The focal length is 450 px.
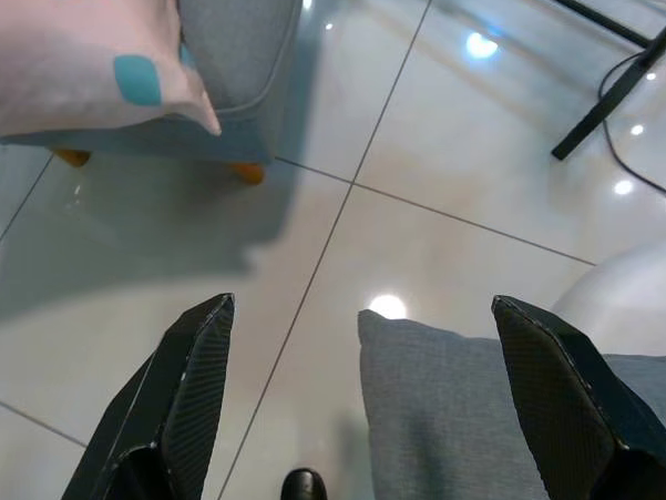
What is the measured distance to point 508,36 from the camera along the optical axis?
2.953ft

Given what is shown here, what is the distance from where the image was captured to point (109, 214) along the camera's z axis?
0.869 m

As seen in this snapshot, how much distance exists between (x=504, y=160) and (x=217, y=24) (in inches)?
22.42

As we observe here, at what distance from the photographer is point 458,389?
0.226 m

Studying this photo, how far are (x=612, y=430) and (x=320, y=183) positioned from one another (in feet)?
2.611

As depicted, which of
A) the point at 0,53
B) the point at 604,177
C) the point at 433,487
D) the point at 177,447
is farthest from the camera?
the point at 604,177

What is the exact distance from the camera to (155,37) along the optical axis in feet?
1.231

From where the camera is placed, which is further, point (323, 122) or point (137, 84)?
point (323, 122)

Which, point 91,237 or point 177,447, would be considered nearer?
point 177,447

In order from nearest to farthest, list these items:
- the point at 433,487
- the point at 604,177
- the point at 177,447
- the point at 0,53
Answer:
the point at 177,447, the point at 433,487, the point at 0,53, the point at 604,177

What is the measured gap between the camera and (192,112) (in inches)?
16.47

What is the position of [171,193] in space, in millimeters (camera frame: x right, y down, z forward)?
(-318, -111, 872)

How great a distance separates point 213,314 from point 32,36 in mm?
374

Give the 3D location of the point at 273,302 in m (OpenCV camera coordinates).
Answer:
(-0.105, 0.091, 0.782)

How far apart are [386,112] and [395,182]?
0.151 m

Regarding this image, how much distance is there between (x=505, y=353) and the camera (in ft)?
0.357

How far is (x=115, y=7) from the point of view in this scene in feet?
1.171

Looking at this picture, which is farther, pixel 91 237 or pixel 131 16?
pixel 91 237

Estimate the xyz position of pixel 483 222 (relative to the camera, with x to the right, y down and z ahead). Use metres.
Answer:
(0.267, -0.050, 0.798)

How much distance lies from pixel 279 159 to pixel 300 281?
246mm

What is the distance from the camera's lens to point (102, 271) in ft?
2.747

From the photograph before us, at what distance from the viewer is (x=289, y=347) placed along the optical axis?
0.756m

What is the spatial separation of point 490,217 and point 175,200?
592 mm
